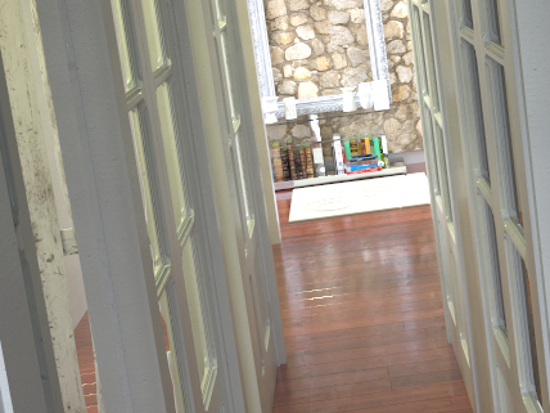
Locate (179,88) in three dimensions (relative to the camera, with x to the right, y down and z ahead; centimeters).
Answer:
(-28, -34, 331)

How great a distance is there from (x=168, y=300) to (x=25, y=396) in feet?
5.72

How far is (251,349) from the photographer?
4024 mm

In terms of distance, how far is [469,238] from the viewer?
3696mm

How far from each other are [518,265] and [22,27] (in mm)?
1917

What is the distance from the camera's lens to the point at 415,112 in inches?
371

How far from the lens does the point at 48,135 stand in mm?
6365

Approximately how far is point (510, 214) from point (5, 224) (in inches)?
73.3

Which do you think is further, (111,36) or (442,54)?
(442,54)

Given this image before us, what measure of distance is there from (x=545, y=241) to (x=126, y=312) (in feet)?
2.73

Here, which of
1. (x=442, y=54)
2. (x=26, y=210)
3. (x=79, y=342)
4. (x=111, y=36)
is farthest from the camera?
(x=79, y=342)

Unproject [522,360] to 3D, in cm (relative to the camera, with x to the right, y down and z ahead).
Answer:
(62, 39, 286)

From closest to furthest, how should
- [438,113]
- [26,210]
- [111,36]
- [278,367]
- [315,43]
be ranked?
[26,210] < [111,36] < [438,113] < [278,367] < [315,43]

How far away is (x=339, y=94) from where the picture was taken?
367 inches

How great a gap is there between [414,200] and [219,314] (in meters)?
4.84

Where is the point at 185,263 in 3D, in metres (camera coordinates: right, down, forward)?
(-0.27, 0.17, 3.50)

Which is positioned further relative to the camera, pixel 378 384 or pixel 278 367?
pixel 278 367

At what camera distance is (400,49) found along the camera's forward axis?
9.31 metres

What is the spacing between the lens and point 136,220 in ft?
7.38

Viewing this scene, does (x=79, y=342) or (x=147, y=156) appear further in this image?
(x=79, y=342)

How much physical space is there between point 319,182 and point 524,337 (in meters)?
6.36

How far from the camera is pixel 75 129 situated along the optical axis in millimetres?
2201

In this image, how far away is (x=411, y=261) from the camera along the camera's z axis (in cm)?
675
